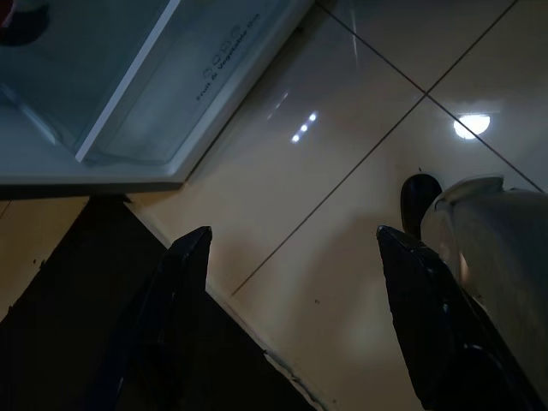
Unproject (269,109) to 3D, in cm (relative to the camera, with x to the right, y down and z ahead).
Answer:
(-1.3, -17.0, 62.2)

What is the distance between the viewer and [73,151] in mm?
416

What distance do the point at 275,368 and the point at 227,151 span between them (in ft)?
1.357

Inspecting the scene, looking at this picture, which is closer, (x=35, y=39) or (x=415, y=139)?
(x=35, y=39)

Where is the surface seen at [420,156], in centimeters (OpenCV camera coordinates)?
(23.6, -8.0, 57.5)

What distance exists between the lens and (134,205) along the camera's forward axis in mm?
700

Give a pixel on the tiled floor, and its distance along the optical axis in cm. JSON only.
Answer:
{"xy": [342, 196], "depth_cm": 61.3}

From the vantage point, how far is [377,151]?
59.1cm

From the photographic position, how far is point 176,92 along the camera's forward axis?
476 mm

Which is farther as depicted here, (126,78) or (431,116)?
(431,116)

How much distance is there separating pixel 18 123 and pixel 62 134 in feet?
0.145

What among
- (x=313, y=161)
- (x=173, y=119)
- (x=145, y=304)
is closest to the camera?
(x=145, y=304)

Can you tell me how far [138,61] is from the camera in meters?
0.362

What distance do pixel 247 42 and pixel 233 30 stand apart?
4.6 cm

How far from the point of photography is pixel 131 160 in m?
0.513

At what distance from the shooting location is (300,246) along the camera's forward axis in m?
0.637

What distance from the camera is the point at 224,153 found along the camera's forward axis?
0.650 meters

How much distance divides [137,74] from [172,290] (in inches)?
14.05
